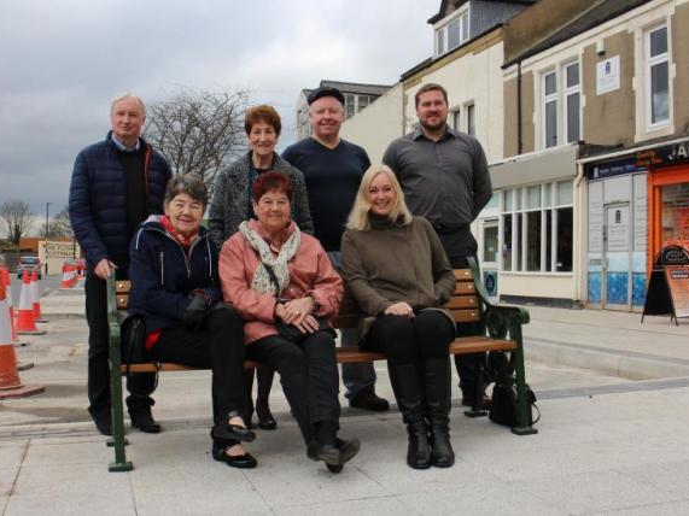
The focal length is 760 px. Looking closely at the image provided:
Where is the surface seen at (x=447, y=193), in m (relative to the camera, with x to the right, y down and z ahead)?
(0.64, -0.41, 4.85)

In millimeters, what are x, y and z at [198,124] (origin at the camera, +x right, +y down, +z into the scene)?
(-3931, -3590, 20353)

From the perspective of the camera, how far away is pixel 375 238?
4.37 m

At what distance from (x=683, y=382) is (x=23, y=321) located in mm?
9601

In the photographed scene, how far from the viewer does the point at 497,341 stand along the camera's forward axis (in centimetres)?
443

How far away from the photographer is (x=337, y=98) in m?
4.78

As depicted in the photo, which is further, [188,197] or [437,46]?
[437,46]

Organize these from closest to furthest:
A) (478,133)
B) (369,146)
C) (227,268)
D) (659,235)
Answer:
(227,268)
(659,235)
(478,133)
(369,146)

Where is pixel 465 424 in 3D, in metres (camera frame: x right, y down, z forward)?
(0.73, 1.02, 4.69)

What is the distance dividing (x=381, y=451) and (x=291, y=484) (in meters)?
0.72

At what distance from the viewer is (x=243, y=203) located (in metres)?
4.51

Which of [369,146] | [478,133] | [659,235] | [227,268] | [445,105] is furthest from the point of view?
[369,146]

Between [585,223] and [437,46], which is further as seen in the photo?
[437,46]

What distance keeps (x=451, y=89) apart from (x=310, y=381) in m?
19.4

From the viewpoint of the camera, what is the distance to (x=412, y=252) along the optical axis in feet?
14.3

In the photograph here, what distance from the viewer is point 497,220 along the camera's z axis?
65.6 feet

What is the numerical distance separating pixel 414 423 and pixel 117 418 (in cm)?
146

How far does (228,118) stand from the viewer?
2073 centimetres

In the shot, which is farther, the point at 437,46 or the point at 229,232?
the point at 437,46

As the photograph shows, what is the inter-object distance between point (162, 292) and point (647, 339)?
23.9 feet

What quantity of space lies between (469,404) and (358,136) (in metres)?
25.4

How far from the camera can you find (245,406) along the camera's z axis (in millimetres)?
3796

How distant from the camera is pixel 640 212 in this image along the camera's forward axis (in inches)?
580
